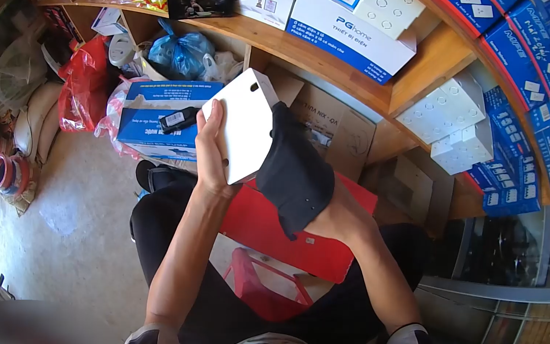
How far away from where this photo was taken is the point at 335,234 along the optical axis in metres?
0.26

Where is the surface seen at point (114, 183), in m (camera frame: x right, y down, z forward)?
(-0.833, 0.056, 0.956)

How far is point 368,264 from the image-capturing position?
0.897 ft

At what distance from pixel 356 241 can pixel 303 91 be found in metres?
0.65

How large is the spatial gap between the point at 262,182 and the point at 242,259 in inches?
25.66

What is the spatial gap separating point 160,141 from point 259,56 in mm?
467

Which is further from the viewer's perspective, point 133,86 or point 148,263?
point 133,86

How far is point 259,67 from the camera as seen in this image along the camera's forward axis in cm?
74.7

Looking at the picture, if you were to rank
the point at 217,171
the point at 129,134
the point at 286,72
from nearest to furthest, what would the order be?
the point at 217,171, the point at 129,134, the point at 286,72

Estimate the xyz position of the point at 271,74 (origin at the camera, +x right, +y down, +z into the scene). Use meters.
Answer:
(-0.008, -0.356, 0.772)

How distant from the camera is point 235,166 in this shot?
0.30 meters

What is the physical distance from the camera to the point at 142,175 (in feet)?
2.60

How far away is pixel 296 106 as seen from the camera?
800 mm

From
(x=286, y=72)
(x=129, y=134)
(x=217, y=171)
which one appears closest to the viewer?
(x=217, y=171)

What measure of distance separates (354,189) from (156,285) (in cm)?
45.1

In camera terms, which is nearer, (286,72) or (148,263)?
(148,263)

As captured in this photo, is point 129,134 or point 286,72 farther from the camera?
point 286,72

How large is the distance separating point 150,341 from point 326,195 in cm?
29.8

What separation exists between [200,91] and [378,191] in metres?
0.64

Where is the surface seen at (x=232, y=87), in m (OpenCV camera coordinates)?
(-0.060, -0.120, 0.302)

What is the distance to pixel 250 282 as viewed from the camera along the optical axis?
581 mm

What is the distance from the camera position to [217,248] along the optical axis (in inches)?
38.73

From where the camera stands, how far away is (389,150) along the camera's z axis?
2.067 feet
